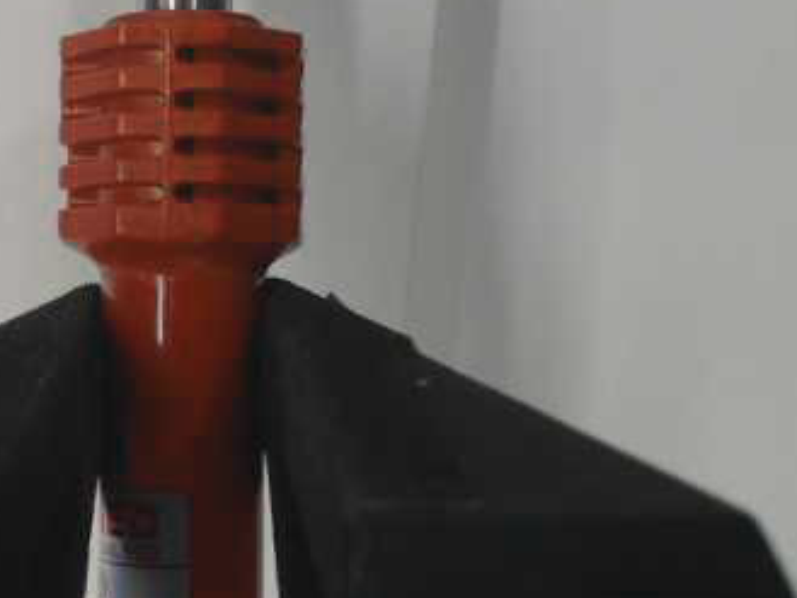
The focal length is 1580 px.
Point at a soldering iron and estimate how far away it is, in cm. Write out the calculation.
Location: (175, 463)
Edges: (61, 221), (299, 224)
Size in the image = sqrt((299 - 61)^2 + (224 - 221)^2) = 238 px
Real size ≈ 2.3 cm
Distance from the camera = focal length * real size / size in the image = 1580 * 2.3 / 238 = 15.3 cm
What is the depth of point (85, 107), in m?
0.154
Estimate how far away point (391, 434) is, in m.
0.102
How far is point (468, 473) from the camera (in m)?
0.094
